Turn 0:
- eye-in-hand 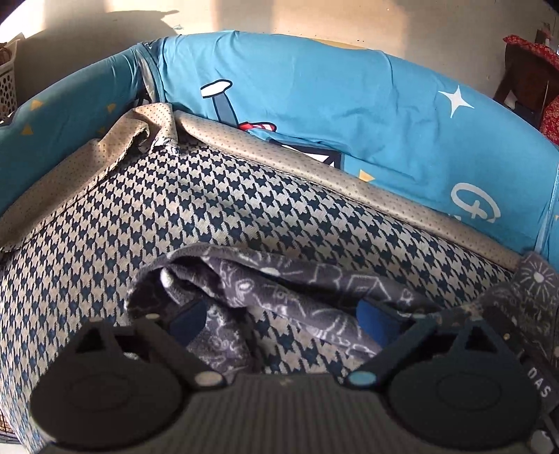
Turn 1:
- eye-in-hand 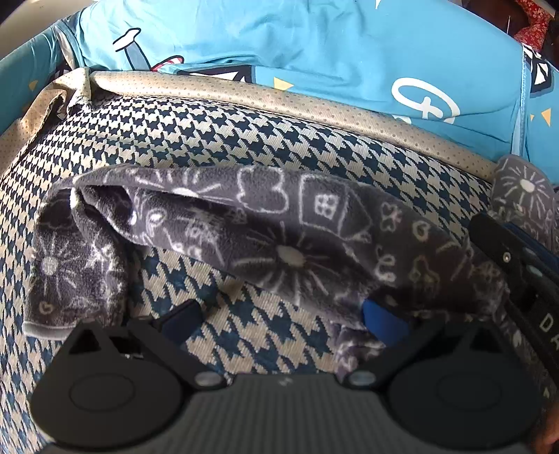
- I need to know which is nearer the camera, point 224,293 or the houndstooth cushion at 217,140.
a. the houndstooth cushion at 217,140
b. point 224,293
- b
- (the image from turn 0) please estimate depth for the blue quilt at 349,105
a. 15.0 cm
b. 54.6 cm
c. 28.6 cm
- c
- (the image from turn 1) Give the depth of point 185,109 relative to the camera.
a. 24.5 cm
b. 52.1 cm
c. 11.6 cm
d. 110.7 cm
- a
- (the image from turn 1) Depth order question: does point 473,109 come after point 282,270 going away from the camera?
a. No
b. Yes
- b
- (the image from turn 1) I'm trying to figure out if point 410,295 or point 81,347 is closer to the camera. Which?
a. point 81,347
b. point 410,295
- a
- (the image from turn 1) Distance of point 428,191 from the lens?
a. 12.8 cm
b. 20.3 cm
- b
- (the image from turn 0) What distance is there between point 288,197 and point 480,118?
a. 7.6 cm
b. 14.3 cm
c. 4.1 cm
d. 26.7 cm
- d
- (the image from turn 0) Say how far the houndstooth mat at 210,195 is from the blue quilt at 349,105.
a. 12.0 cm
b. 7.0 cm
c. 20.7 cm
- c
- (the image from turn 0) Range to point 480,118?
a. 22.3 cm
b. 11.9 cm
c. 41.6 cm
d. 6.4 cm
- a
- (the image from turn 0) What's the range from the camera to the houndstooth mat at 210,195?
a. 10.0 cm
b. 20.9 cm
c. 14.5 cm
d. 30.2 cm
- d
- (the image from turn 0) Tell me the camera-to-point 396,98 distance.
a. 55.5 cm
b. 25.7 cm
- b
